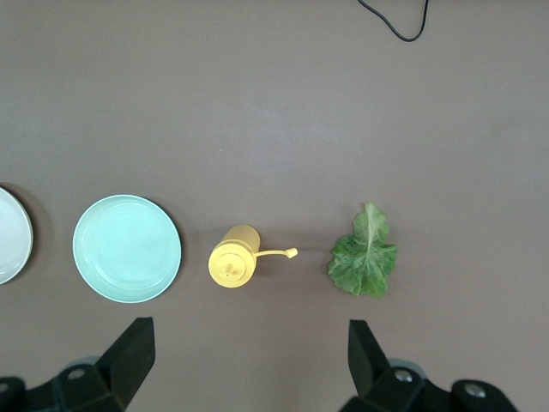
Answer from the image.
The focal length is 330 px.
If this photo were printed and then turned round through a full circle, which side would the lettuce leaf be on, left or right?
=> right
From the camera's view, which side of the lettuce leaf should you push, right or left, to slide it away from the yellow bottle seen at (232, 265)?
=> left
